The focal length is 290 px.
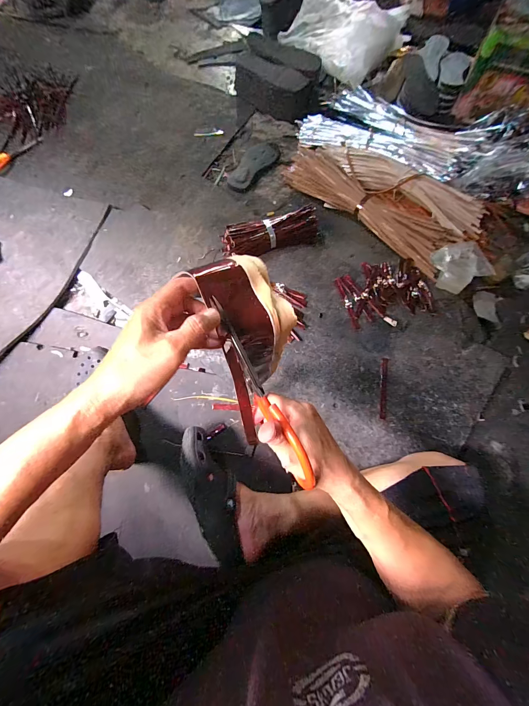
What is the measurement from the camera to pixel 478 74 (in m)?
0.844

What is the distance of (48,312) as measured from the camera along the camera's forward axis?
754mm

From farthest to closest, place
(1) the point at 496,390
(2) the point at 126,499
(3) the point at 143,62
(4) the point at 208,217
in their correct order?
(3) the point at 143,62 > (4) the point at 208,217 > (1) the point at 496,390 > (2) the point at 126,499

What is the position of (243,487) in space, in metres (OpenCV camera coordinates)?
(-0.041, 0.257, 0.560)

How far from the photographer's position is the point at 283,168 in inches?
35.95

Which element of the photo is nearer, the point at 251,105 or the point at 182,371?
the point at 182,371

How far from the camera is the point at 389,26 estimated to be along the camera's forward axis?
2.980ft

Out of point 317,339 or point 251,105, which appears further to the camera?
point 251,105

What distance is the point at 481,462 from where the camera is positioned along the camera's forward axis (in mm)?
625

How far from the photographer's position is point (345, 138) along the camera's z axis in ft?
2.862

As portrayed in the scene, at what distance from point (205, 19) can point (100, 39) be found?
0.424 m

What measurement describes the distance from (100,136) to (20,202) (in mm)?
349

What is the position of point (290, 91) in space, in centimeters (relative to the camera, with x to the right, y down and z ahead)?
(9.5, -94.4, 105.3)

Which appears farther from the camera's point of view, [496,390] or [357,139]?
[357,139]

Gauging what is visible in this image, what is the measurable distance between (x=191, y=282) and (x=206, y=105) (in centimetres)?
108.4

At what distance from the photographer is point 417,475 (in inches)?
19.60

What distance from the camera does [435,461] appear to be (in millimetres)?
515

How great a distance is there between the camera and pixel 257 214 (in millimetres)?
842

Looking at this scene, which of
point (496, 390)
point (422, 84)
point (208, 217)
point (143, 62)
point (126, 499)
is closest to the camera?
point (126, 499)

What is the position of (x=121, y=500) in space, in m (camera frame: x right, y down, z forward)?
(-0.284, 0.293, 0.581)

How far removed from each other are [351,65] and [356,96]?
0.089 metres

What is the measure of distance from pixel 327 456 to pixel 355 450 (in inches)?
13.71

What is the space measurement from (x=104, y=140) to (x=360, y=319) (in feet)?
3.385
